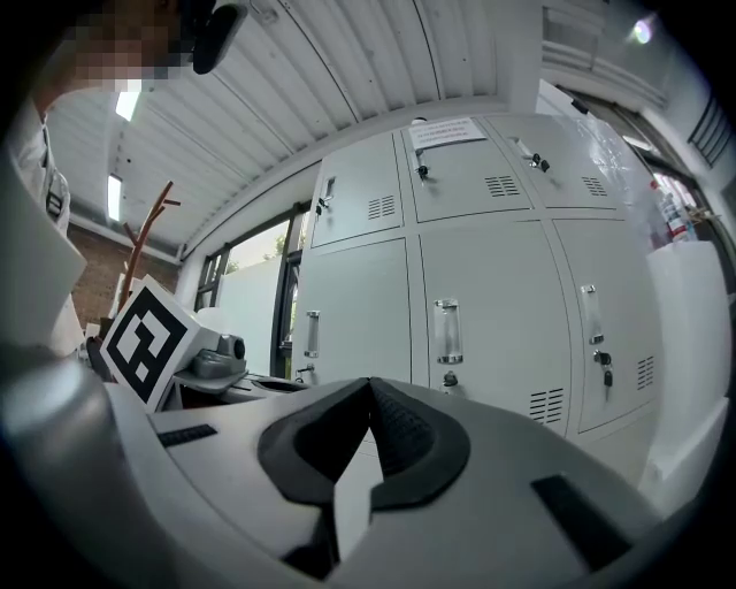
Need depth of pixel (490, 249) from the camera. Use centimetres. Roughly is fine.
The depth is 28 cm.
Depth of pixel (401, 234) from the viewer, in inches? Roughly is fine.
The camera is 14 in from pixel (401, 234).
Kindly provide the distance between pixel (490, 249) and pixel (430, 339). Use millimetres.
The distance is about 205 mm.
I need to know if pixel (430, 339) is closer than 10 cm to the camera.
no
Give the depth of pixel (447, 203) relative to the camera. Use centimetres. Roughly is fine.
34 cm from the camera.
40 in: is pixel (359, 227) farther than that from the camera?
no
